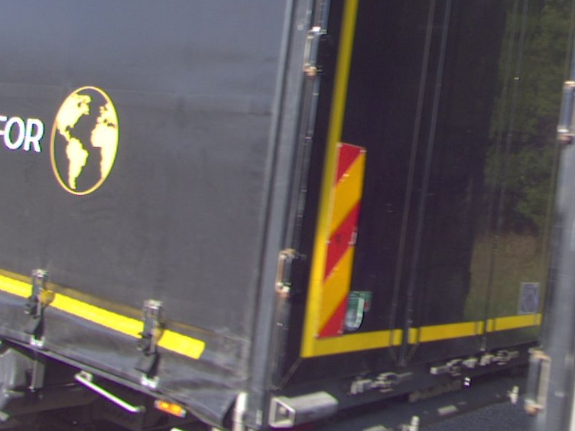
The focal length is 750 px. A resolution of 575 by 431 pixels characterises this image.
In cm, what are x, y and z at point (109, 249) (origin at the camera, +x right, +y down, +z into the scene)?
(-55, 11, 256)

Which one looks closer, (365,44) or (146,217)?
(365,44)

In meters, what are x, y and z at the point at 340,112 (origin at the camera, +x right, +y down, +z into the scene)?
(0.15, -0.27, 2.10)

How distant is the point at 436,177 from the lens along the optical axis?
2.54m

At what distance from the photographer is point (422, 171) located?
234 cm

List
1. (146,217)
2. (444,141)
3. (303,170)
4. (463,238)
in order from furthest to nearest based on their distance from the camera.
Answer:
(463,238) → (146,217) → (444,141) → (303,170)

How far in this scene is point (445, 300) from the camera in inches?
100

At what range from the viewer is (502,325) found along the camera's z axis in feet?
10.4

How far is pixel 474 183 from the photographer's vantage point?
8.76ft

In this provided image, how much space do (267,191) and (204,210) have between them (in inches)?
9.7

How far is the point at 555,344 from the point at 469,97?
1674mm

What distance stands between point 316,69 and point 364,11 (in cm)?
23

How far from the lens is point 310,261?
6.66 ft

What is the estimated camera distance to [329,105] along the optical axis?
200cm

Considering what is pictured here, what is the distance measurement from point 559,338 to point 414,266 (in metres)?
1.54

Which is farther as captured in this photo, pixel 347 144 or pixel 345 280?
pixel 345 280

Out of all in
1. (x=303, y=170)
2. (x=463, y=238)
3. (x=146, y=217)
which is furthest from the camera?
(x=463, y=238)

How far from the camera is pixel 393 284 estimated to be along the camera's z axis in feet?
7.45

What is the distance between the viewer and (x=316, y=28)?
2.14 m

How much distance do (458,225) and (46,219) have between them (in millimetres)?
1479

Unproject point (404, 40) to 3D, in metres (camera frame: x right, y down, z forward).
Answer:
(0.35, -0.50, 2.23)

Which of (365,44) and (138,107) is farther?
(138,107)

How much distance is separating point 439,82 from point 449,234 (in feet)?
1.73
